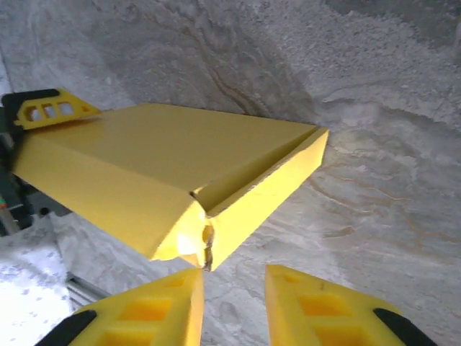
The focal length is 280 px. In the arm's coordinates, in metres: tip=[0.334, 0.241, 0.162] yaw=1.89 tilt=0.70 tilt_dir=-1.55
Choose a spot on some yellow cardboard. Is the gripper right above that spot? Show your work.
Yellow cardboard: at (181, 182)
Going straight down, the gripper lands at: (359, 181)
Error right in the image ≈ -0.036 m
Error up in the image ≈ 0.026 m
Image right, in the arm's axes = (cos(yaw), sin(yaw)) = (cos(1.89), sin(1.89)) = (-0.314, 0.949)
Image up, in the arm's axes = (-sin(yaw), cos(yaw)) = (-0.949, -0.314)
Move = error right × image right + error up × image up = -0.036 × (-0.314, 0.949) + 0.026 × (-0.949, -0.314) = (-0.013, -0.042) m
Goal = tip + move = (0.334, 0.241) + (-0.013, -0.042) = (0.321, 0.199) m
Length of the move = √((-0.013)² + (-0.042)²) = 0.044 m
Lined up (within 0.02 m)? 0.044 ≥ 0.02, so no
